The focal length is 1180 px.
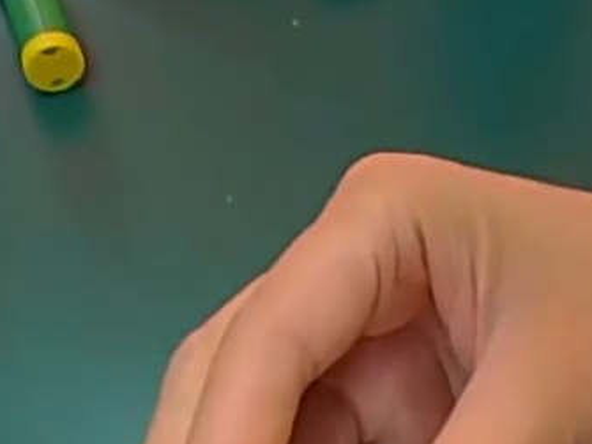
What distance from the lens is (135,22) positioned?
432mm

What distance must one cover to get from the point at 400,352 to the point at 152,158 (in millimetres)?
214

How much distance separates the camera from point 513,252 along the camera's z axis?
0.207 meters

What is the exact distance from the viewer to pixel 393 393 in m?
0.219

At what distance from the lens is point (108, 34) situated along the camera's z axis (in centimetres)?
42.5

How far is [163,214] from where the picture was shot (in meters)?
0.413

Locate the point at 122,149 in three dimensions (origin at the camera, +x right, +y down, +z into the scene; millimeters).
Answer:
(-60, -25, 412)

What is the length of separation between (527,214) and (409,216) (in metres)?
0.025

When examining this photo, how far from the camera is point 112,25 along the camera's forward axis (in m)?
0.427

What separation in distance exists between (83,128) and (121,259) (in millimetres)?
48

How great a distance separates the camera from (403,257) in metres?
0.202

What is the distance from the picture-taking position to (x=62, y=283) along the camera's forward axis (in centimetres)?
36.9

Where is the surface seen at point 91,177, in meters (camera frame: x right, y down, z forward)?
(-0.070, -0.015, 0.405)

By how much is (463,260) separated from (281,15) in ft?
0.895

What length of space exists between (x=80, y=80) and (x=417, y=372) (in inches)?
8.27

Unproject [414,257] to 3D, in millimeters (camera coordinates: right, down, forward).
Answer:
(20, 6, 203)

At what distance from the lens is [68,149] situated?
401 millimetres

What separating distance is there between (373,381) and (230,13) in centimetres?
27.2
